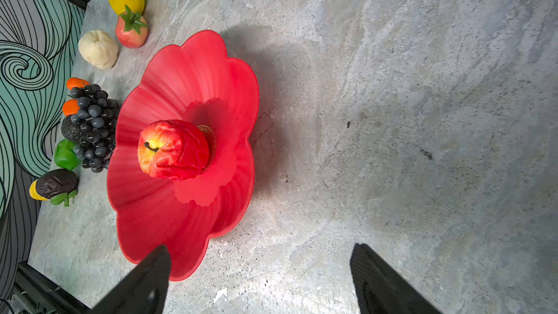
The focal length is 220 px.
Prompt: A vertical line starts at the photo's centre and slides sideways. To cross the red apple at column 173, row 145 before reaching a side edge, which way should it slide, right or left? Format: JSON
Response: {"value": "left"}

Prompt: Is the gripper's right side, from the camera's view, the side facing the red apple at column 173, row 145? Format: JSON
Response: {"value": "no"}

